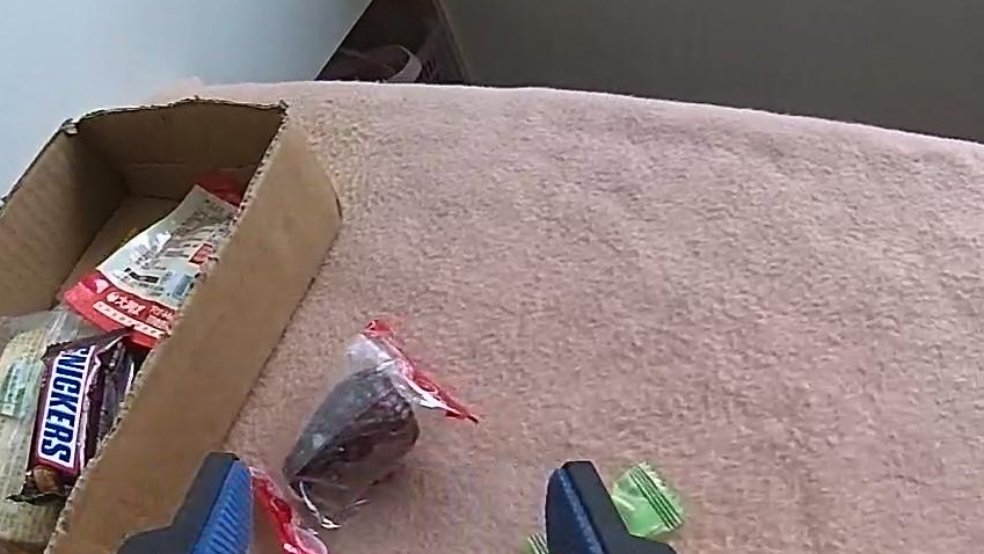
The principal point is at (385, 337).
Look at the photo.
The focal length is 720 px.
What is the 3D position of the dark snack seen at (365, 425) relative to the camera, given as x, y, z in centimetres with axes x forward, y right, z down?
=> (22.3, -0.8, 4.2)
